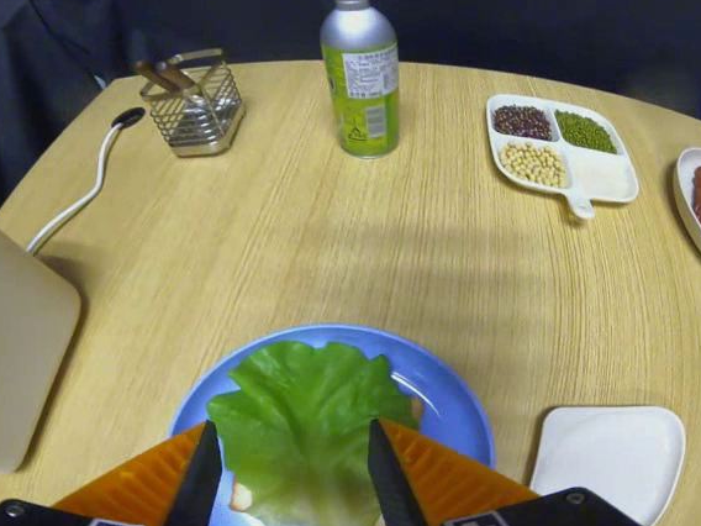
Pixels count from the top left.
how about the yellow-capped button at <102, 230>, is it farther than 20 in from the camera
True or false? Not in the image.
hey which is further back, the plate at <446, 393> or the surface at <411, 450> The plate at <446, 393>.
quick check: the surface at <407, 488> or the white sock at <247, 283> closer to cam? Can't see any white sock.
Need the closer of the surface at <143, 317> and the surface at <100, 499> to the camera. The surface at <100, 499>.
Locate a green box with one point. Not visible.
